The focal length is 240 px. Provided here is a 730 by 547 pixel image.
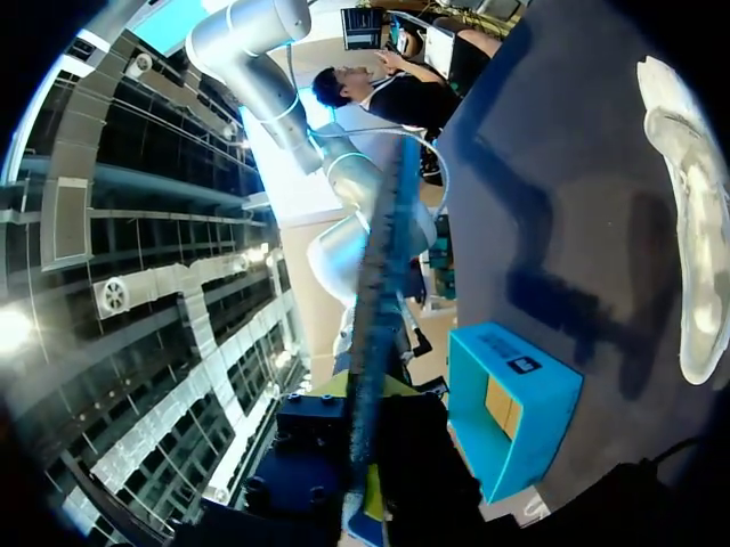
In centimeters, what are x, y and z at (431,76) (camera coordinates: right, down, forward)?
(34.8, -102.1, 85.8)

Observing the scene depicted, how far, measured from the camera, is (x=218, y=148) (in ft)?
16.592

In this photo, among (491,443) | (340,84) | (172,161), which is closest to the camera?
(491,443)

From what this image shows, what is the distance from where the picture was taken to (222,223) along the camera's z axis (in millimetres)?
5801

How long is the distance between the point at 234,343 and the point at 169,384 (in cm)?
206.0

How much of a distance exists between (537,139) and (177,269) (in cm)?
551.5

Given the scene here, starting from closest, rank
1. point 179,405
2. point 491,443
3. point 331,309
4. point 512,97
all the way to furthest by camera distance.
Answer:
1. point 512,97
2. point 491,443
3. point 331,309
4. point 179,405

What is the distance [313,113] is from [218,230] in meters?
5.583

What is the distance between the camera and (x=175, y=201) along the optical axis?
405.3 centimetres

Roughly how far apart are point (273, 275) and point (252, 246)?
1.136 meters

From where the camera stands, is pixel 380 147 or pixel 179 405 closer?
pixel 380 147

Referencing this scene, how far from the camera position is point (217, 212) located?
5.567m

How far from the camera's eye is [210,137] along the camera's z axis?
4.736 metres

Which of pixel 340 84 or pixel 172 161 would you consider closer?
pixel 340 84

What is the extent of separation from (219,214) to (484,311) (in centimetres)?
688.8

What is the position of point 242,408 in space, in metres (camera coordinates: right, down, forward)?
(-3.106, 3.345, 5.029)

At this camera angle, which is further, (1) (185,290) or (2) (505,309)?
(1) (185,290)

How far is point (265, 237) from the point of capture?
7.376 meters

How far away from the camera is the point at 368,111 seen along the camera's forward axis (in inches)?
41.75

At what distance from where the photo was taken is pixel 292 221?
2169 millimetres

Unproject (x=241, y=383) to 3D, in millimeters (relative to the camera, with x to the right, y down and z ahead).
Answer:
(-3142, 2701, 5269)

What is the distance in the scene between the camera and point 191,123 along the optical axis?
3.900 meters

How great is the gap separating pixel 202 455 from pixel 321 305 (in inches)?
188.78
